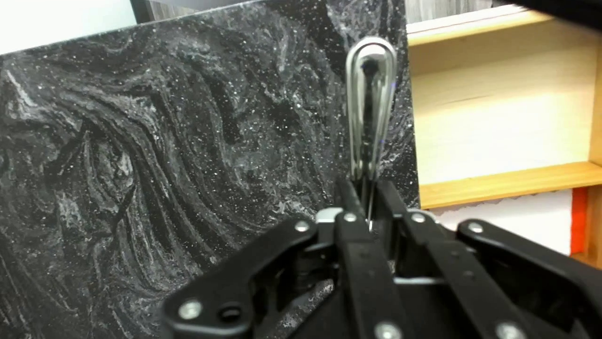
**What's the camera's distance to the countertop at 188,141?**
34.5 cm

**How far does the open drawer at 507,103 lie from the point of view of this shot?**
46.5 cm

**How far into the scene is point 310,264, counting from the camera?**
12.0 cm

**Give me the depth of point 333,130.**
33.2 cm

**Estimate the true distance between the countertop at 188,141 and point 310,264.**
26.1 cm

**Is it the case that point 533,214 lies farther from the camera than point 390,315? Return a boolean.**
true

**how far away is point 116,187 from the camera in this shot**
36.6 cm

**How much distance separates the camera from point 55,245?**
39.5 cm

